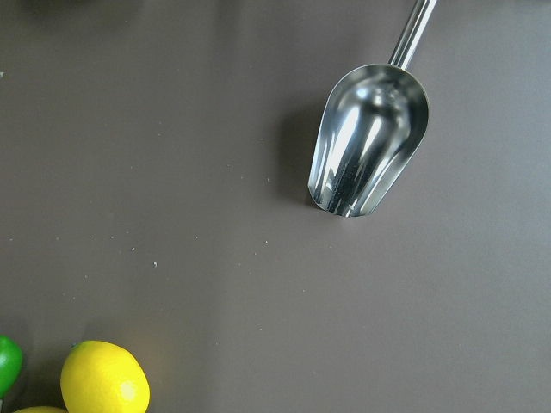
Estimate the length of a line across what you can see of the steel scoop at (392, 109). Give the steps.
Physical size ≈ 9.4 cm
Opposite edges: (331, 92), (428, 119)
Size in pixels = sqrt((428 - 331)^2 + (119 - 92)^2) = 101 px
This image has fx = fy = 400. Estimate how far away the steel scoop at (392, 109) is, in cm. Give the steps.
Distance from the camera = focal length * physical size / size in pixels = 400 * 9.4 / 101 = 37.2 cm
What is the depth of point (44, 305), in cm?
39.8
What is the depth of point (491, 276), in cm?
40.9
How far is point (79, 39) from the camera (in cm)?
41.8
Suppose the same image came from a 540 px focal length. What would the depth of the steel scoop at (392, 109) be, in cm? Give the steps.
Distance from the camera = focal length * physical size / size in pixels = 540 * 9.4 / 101 = 50.3 cm
